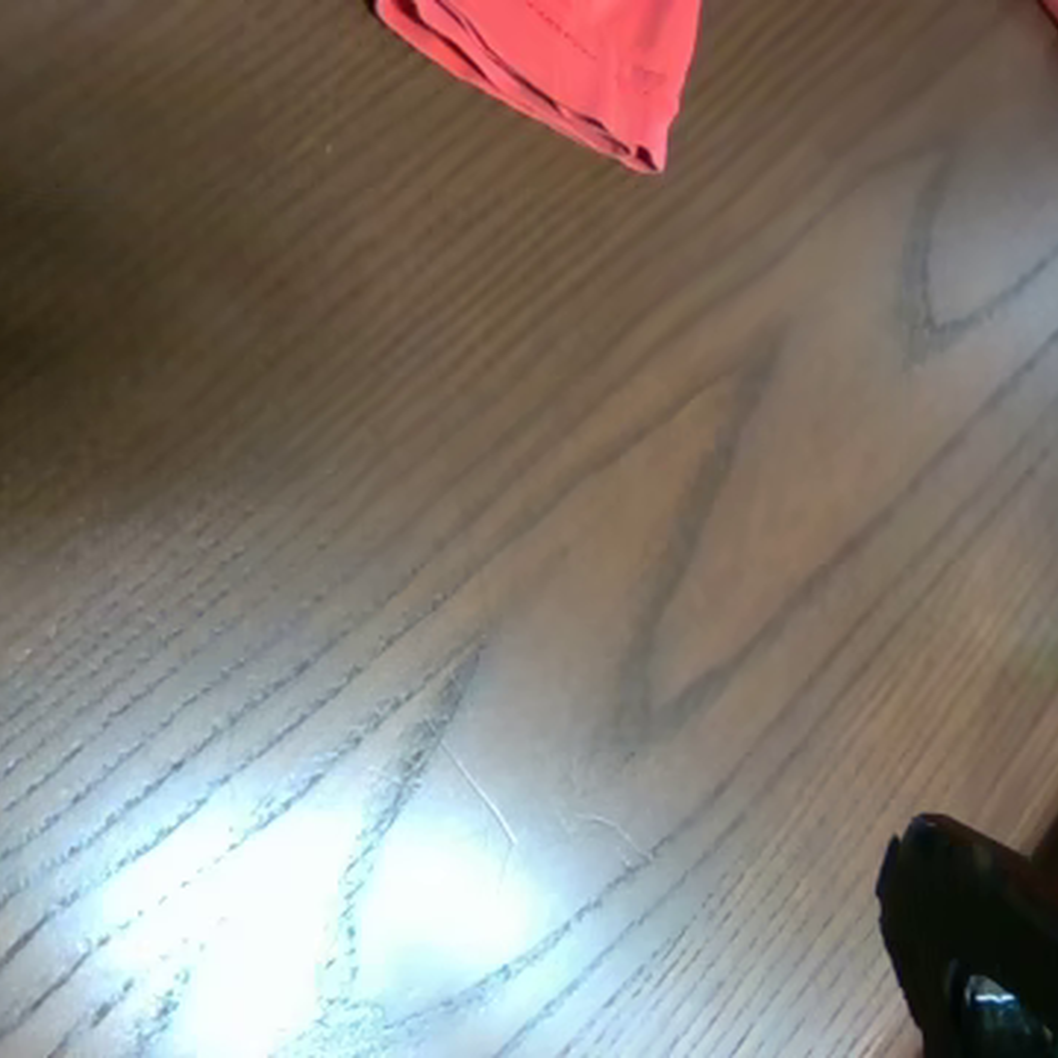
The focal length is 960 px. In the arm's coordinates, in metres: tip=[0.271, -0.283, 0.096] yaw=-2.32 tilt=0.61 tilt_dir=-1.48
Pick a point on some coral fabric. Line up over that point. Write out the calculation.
Coral fabric: pixel (580, 60)
Going straight down, the gripper lands at: (208, 692)
Error right in the picture ≈ 0.079 m
Error up in the picture ≈ 0.137 m
Picture right, in the arm's axes = (cos(yaw), sin(yaw)) = (cos(-2.32), sin(-2.32)) = (-0.681, -0.732)
Picture up, in the arm's axes = (-sin(yaw), cos(yaw)) = (0.732, -0.681)
Move = error right * picture right + error up * picture up = 0.079 * (-0.681, -0.732) + 0.137 * (0.732, -0.681) = (0.046, -0.151) m
Goal = tip + move = (0.271, -0.283) + (0.046, -0.151) = (0.317, -0.434) m
Length of the move = sqrt(0.046^2 + (-0.151)^2) = 0.158 m
Lined up to begin with (within 0.02 m)? 0.158 >= 0.02, so no
